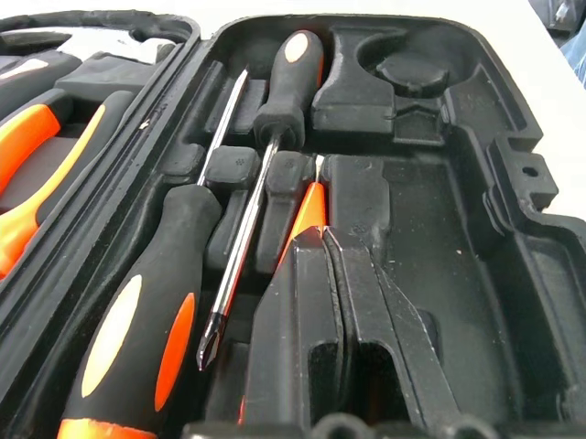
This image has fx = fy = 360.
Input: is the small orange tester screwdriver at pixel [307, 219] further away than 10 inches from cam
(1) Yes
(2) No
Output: 2
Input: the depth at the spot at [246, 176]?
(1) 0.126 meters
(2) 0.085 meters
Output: 1
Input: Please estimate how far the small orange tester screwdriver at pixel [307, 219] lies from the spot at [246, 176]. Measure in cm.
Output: 2.8 centimeters
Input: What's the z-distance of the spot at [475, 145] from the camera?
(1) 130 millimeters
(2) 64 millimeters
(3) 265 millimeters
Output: 1
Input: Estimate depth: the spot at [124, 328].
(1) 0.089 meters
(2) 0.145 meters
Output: 1
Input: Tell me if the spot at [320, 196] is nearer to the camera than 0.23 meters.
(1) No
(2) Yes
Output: 2
